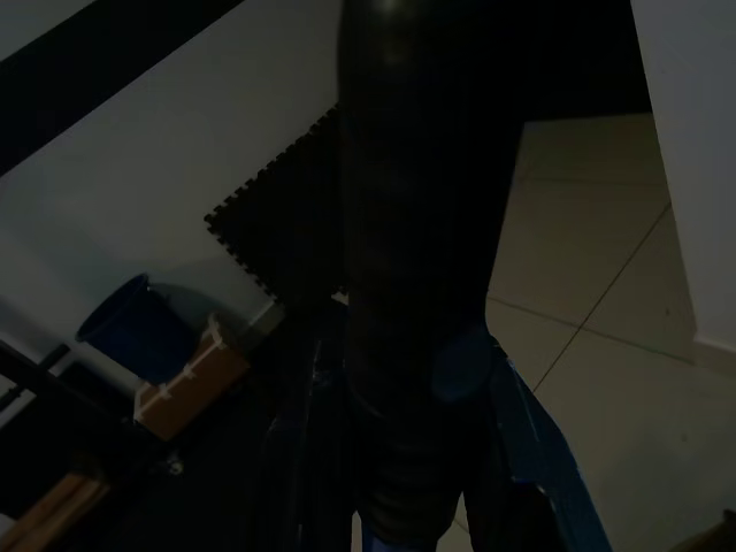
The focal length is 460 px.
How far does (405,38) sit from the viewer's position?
0.05 m

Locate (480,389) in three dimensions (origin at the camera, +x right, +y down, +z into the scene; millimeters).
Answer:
(16, 16, 67)

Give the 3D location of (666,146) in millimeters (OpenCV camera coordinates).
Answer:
(438, -194, 668)

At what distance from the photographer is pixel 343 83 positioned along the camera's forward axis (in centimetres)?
5.8

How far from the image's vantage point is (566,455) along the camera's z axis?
0.07 metres

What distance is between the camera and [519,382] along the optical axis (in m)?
0.07

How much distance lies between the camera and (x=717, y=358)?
858 millimetres

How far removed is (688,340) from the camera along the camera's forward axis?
3.061 ft

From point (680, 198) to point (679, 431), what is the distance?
1.435 ft

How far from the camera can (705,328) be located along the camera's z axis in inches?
33.29

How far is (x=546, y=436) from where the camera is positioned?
0.220 feet

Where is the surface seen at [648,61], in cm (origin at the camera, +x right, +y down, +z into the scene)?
(36.6, -28.4, 59.5)

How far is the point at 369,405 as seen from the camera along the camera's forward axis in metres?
0.07
